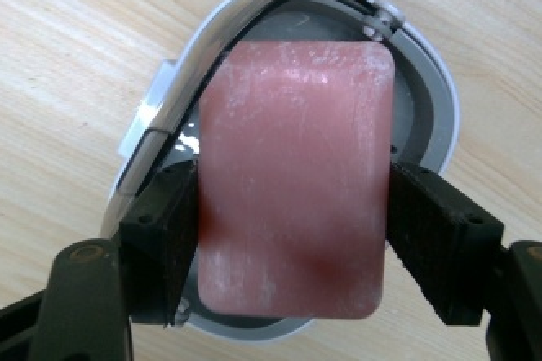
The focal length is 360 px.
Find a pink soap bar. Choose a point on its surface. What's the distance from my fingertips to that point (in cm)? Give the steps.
Where the fingertips would meet: pixel (288, 192), depth ≈ 11.2 cm
Pink soap bar: pixel (257, 260), depth ≈ 9.4 cm
Ahead = object depth - fingertip depth = 9.4 - 11.2 = -1.8 cm
Right of the fingertips ≈ -1.0 cm
Down from the fingertips ≈ 1.7 cm
Straight-line distance = sqrt(ahead^2 + right^2 + down^2) = sqrt((-1.8)^2 + (-1.0)^2 + 1.7^2) = 2.7 cm
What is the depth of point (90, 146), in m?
0.162
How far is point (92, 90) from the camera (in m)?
0.154
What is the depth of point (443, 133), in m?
0.135
